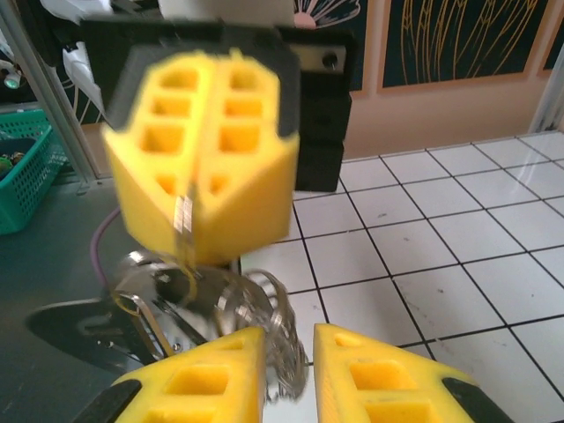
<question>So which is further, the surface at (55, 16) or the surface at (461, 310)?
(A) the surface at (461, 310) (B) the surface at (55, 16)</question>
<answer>(A)</answer>
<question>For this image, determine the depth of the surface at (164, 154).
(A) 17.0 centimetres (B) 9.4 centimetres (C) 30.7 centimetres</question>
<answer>(B)</answer>
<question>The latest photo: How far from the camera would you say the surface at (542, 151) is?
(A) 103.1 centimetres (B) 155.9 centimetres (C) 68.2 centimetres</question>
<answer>(C)</answer>
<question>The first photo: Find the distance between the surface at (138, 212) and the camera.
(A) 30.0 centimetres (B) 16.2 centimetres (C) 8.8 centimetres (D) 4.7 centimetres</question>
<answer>(C)</answer>
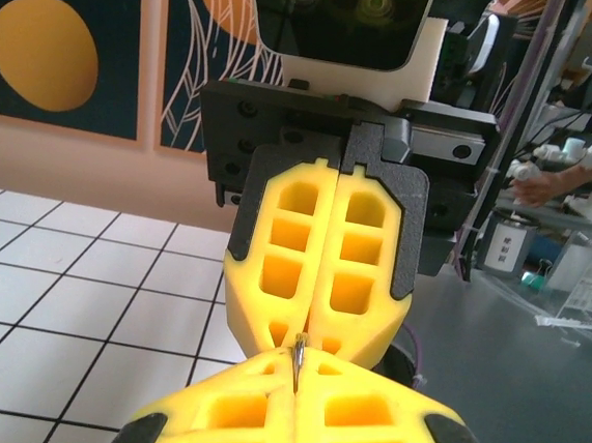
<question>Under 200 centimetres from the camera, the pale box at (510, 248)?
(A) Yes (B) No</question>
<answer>(A)</answer>
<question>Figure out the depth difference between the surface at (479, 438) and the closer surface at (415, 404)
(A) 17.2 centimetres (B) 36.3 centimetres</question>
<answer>(B)</answer>
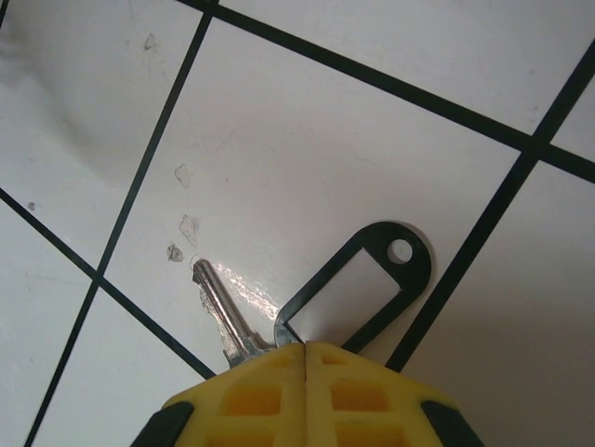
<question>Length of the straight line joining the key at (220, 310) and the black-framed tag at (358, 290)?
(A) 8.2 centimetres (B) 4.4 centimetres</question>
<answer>(B)</answer>
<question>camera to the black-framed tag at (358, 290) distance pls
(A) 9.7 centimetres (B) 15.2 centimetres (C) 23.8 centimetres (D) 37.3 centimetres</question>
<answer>(A)</answer>
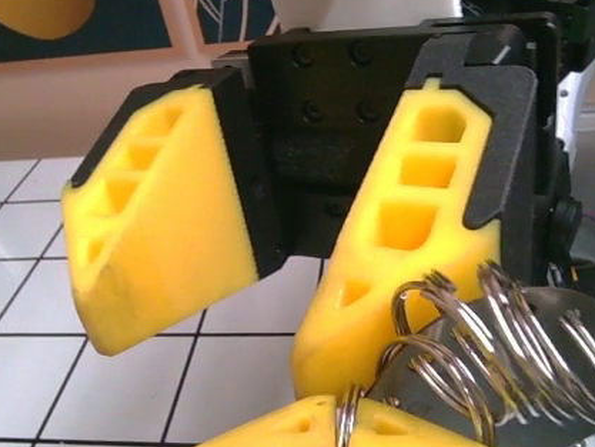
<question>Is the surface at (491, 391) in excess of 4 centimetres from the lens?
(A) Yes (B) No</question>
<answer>(A)</answer>
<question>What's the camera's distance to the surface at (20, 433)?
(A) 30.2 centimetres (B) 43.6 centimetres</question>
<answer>(B)</answer>
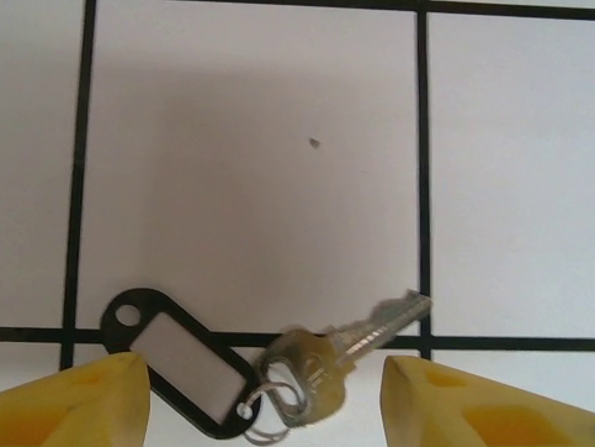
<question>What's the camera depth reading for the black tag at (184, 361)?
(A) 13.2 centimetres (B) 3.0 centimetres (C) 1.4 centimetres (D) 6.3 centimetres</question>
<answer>(A)</answer>
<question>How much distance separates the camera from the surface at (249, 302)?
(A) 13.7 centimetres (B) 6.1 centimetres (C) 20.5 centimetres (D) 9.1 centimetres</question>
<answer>(A)</answer>
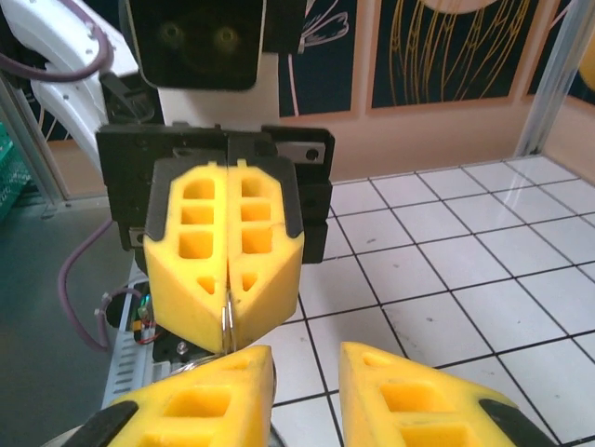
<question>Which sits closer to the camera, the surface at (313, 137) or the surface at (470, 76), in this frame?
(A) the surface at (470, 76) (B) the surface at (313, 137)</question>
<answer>(B)</answer>
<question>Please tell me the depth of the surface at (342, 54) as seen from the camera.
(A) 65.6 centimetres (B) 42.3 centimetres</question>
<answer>(A)</answer>
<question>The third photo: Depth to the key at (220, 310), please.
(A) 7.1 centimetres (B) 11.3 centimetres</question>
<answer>(B)</answer>
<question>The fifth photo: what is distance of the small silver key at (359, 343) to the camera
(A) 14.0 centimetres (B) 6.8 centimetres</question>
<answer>(A)</answer>
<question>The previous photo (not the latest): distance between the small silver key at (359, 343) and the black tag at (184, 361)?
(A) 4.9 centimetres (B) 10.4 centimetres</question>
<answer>(A)</answer>
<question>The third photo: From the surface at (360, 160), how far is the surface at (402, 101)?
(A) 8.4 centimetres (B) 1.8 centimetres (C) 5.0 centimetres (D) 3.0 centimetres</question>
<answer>(B)</answer>
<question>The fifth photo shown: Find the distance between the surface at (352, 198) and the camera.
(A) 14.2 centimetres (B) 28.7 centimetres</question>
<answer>(A)</answer>
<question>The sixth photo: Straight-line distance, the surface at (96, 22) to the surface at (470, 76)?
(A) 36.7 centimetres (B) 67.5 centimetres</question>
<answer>(B)</answer>
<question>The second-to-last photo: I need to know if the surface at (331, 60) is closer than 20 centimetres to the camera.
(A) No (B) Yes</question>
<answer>(B)</answer>
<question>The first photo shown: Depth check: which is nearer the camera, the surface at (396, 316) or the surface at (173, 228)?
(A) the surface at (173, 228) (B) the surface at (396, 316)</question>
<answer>(A)</answer>
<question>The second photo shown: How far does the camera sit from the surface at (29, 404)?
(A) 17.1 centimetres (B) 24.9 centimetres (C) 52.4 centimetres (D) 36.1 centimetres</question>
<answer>(D)</answer>
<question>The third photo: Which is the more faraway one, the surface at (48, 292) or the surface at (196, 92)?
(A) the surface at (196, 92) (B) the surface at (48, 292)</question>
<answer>(B)</answer>
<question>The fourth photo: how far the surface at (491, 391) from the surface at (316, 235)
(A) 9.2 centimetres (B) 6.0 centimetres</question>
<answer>(A)</answer>
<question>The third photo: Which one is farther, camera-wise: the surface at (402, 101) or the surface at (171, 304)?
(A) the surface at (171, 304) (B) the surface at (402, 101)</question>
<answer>(A)</answer>
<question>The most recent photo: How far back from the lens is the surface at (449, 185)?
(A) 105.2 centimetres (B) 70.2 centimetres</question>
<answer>(B)</answer>
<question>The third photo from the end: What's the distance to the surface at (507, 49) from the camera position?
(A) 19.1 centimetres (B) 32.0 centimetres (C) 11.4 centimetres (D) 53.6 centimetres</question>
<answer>(C)</answer>
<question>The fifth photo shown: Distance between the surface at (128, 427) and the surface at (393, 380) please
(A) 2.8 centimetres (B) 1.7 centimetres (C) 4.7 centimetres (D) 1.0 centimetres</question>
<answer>(C)</answer>
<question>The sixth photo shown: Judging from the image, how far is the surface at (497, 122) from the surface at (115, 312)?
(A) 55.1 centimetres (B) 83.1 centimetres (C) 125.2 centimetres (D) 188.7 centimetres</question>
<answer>(B)</answer>
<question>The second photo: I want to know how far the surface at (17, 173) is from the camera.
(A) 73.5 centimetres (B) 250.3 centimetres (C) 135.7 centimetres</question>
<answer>(A)</answer>
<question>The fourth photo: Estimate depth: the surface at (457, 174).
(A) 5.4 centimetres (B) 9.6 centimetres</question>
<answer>(B)</answer>
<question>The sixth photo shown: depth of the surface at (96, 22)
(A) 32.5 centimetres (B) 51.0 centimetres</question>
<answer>(A)</answer>
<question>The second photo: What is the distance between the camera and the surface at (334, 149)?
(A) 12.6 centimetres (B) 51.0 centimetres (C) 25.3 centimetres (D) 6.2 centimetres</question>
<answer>(A)</answer>
